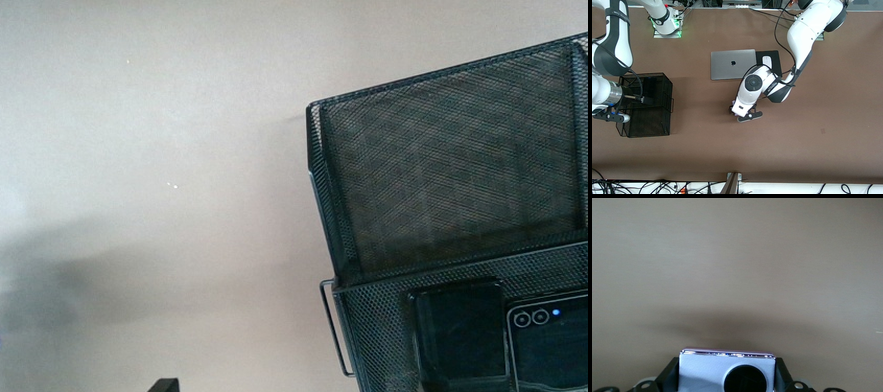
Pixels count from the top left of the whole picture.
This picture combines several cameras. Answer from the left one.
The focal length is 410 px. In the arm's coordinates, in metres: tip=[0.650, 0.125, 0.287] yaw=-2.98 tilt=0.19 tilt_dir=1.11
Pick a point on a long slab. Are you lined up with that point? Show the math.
Long slab: pixel (459, 342)
Spot straight below the gripper: (336, 263)
Gap right in the image ≈ 0.098 m
Gap up in the image ≈ -0.058 m
Image right, in the arm's axes = (cos(yaw), sin(yaw)) = (cos(-2.98), sin(-2.98)) = (-0.987, -0.161)
Image up, in the arm's axes = (-sin(yaw), cos(yaw)) = (0.161, -0.987)
Move = gap right × image right + gap up × image up = 0.098 × (-0.987, -0.161) + (-0.058) × (0.161, -0.987) = (-0.106, 0.041) m
New position = tip + move = (0.650, 0.125) + (-0.106, 0.041) = (0.544, 0.166) m
Length of the move = √((-0.106)² + 0.041²) = 0.114 m
Lined up (within 0.02 m)? 0.114 ≥ 0.02, so no
